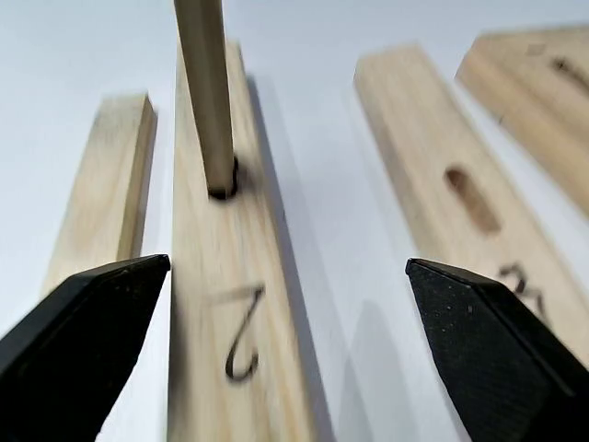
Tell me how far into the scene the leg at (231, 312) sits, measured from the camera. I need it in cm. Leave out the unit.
9.1
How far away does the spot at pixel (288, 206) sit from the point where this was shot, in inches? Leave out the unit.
5.2
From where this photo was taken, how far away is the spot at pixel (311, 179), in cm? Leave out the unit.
13.9
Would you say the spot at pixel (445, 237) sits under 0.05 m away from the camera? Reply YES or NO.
NO.
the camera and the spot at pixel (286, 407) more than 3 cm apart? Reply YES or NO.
YES.
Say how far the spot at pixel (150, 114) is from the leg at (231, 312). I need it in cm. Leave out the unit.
12.8
